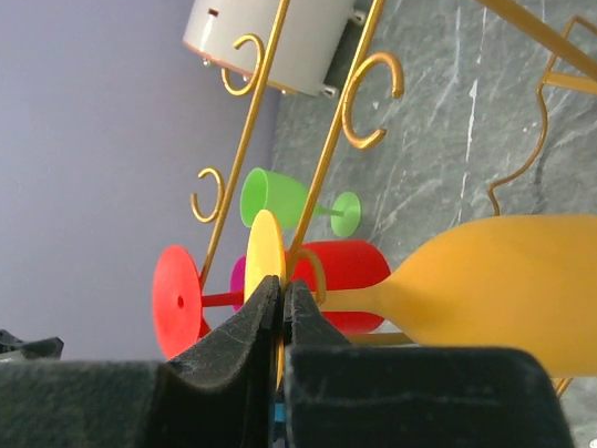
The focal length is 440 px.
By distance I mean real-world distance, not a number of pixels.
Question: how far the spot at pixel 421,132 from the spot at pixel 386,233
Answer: Around 0.146 metres.

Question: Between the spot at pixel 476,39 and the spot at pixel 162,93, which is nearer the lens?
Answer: Closer: the spot at pixel 476,39

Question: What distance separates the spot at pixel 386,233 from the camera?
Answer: I'd say 0.616 metres.

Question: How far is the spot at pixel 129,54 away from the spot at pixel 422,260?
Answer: Around 0.803 metres, point to point.

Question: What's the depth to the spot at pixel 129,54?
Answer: I'd say 0.824 metres.

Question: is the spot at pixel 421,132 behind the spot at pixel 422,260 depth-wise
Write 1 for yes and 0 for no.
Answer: 1

